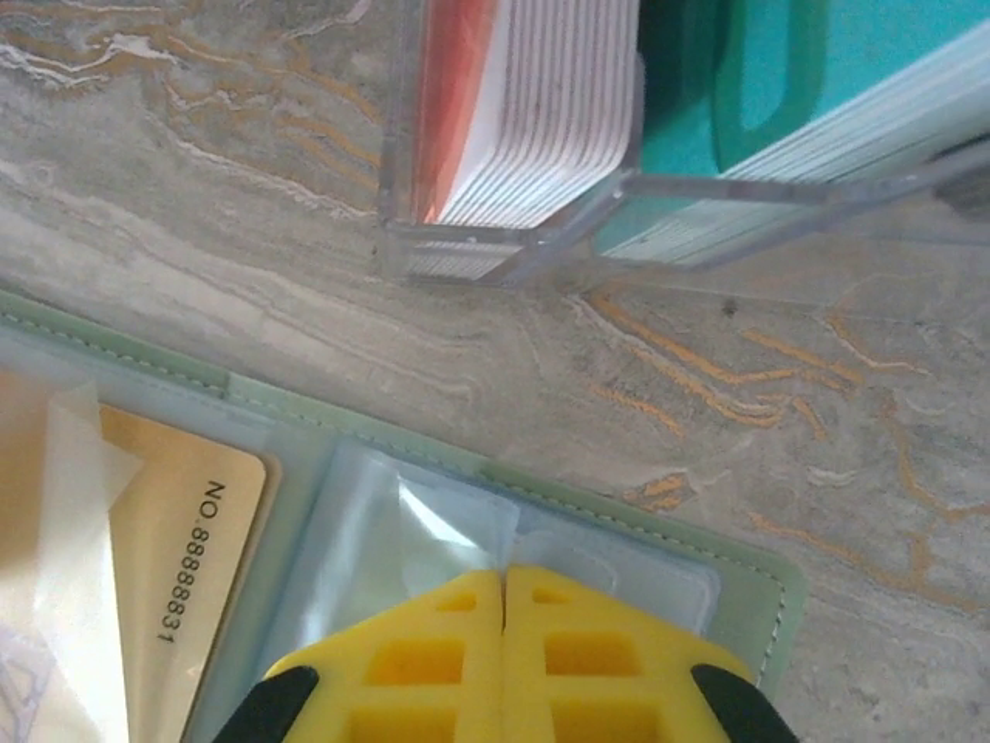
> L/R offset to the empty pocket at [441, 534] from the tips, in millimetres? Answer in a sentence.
In the left-right direction, the empty pocket at [441, 534] is displaced from the claw by 10 millimetres left.
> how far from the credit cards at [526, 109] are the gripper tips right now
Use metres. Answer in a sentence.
Distance from the claw tips to the credit cards at [526, 109] is estimated at 0.072 metres.
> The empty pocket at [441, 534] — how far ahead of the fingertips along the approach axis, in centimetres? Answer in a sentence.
Measured along the approach axis, the fingertips are short of the empty pocket at [441, 534] by 0.8 centimetres.
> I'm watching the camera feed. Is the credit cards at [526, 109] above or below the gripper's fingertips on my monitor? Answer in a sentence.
In the photo, the credit cards at [526, 109] is above the gripper's fingertips.
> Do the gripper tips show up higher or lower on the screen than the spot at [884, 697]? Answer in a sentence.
In the photo, the gripper tips appear higher than the spot at [884, 697].
